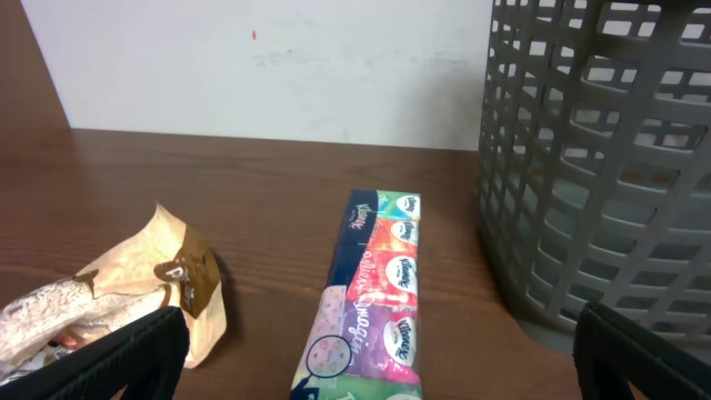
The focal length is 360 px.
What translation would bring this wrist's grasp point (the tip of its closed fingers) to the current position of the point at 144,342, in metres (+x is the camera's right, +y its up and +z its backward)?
(-0.045, 0.003, 0.018)

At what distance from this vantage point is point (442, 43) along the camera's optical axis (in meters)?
0.532

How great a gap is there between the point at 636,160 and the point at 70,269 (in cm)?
45.6

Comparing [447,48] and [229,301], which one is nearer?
[229,301]

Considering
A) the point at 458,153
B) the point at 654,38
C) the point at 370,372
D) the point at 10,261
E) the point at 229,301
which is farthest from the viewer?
the point at 458,153

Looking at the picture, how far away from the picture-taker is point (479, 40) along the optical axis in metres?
0.525

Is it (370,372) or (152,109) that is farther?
(152,109)

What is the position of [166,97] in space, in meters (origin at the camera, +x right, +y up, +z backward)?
(-0.328, 0.176, -0.612)

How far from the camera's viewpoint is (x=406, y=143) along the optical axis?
24.53 inches

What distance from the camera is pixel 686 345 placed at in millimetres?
250

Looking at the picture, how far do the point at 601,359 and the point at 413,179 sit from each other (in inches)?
18.24

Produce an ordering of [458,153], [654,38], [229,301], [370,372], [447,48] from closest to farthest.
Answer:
[654,38] < [370,372] < [229,301] < [447,48] < [458,153]

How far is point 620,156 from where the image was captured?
0.181 metres

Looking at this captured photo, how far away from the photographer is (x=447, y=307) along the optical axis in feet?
1.049

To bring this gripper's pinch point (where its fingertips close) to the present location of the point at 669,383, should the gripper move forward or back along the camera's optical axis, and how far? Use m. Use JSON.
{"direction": "back", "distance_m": 0.039}

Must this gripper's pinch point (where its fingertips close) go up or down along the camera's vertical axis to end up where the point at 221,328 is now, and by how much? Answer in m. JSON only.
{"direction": "down", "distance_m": 0.058}

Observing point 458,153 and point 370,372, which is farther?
point 458,153

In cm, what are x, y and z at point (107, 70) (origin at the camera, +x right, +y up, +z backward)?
(-41.9, 21.6, -59.5)

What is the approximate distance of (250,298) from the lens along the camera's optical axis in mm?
321

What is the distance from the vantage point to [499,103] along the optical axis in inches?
12.38

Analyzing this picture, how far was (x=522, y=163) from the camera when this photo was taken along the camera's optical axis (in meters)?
0.270

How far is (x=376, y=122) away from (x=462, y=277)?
1.096ft

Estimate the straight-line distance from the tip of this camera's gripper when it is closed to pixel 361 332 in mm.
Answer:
133

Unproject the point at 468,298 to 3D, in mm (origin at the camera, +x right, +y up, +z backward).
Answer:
(101, -90, -330)

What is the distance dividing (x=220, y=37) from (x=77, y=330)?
0.459 m

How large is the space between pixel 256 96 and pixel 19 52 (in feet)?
1.176

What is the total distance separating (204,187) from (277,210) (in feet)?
0.400
